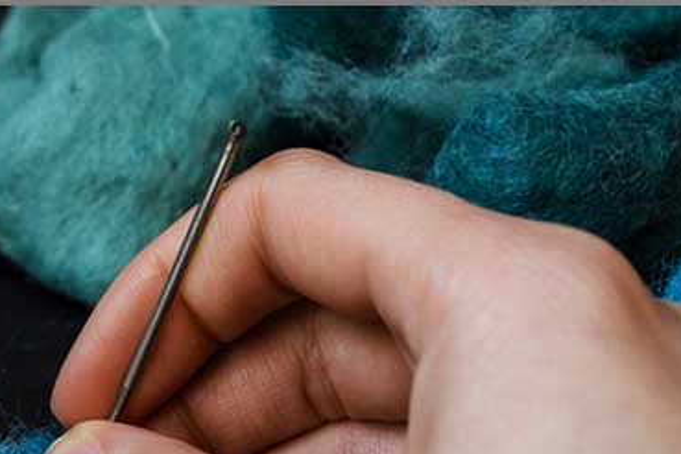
The felting needle at (179, 268) is approximately 2 mm in width.
Relative to the camera, the felting needle at (179, 268) sits at a depth of 317 mm.
